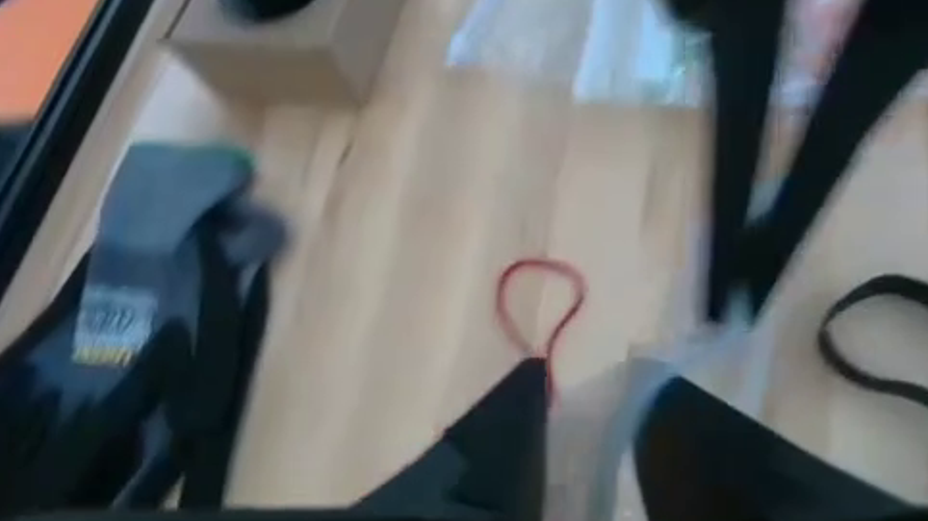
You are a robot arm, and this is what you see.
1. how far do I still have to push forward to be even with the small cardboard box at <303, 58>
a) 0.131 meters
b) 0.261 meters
b
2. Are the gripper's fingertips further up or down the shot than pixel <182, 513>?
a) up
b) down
a
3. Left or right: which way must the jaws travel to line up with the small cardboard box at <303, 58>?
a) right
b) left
b
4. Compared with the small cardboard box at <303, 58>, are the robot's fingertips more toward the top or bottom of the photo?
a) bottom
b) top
a
